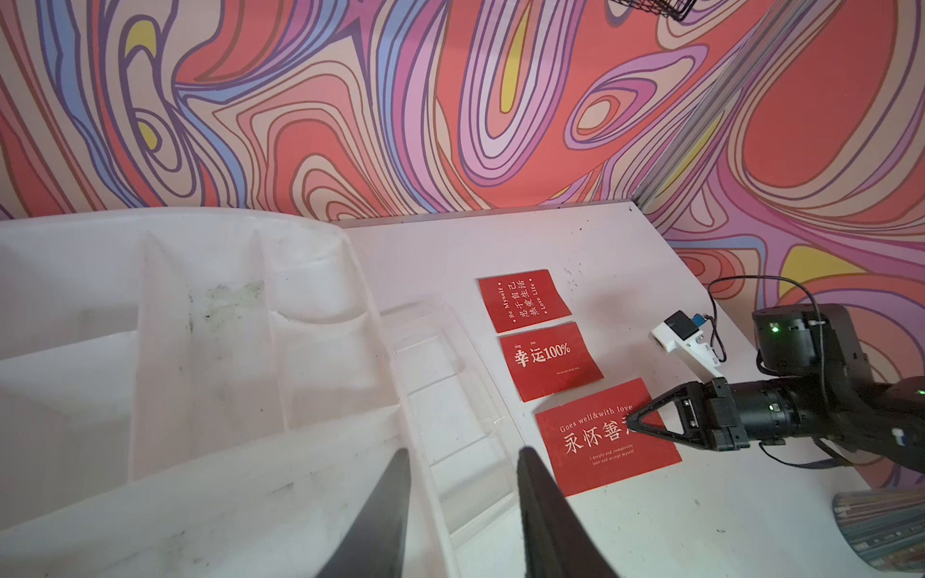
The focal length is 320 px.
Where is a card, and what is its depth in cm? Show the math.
Location: (550, 364)
Opposite edges: (542, 329), (560, 390)
Size in the image = sqrt((560 - 542)^2 + (390 - 329)^2) = 64 px
True size: about 9.2 cm
Distance from the camera = focal length * true size / size in the image = 320 * 9.2 / 64 = 46.0 cm
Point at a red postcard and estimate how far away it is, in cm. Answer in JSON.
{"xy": [599, 454], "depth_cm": 42.9}
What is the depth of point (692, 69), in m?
0.60
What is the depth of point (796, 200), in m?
0.57
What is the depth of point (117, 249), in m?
0.18
